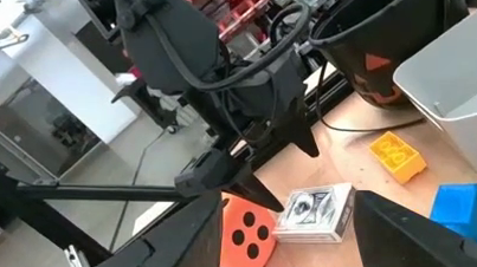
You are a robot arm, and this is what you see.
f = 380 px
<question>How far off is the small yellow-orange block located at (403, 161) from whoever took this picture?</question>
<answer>38.3 centimetres.</answer>
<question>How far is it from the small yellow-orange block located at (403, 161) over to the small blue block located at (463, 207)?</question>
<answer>10.3 centimetres.</answer>
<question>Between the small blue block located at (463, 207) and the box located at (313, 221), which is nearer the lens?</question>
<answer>The small blue block.</answer>
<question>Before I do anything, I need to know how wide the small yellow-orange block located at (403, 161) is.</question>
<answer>3.1 centimetres.</answer>
